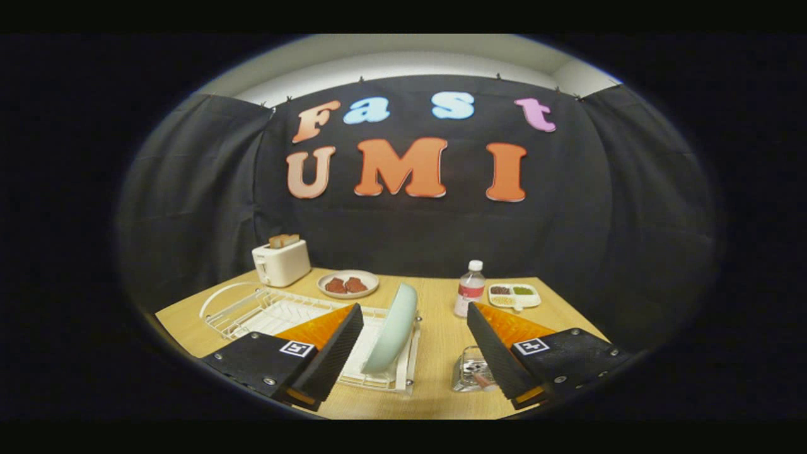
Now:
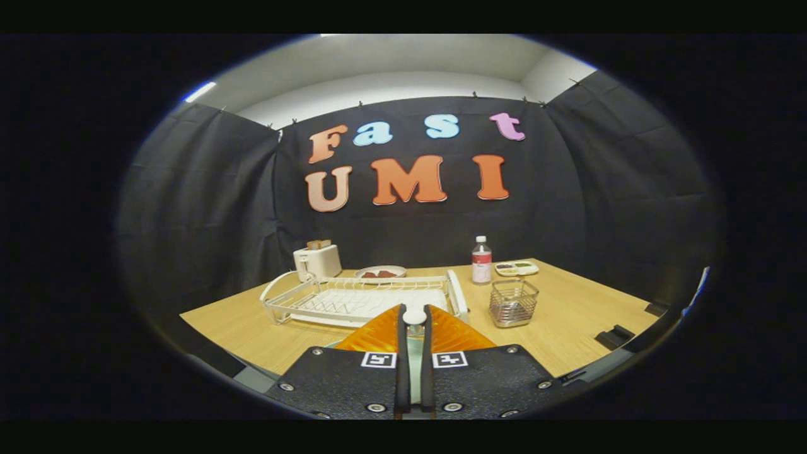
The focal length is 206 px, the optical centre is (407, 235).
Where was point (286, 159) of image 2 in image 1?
[273, 138]
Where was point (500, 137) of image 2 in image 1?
[525, 124]
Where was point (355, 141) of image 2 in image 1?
[346, 118]
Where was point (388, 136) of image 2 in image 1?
[385, 113]
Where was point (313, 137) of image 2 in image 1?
[302, 114]
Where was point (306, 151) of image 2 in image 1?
[293, 129]
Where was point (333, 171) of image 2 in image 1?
[314, 152]
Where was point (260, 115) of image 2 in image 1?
[256, 95]
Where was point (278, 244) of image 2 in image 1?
[254, 232]
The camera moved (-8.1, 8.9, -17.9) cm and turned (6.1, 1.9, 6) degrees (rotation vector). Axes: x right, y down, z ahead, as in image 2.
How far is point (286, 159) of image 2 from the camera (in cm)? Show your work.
In image 1: (273, 138)
Lens distortion: too large to triangulate
Estimated depth ≈ 103.0 cm
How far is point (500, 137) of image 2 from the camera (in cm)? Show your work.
In image 1: (525, 124)
Lens distortion: too large to triangulate
Estimated depth ≈ 86.1 cm
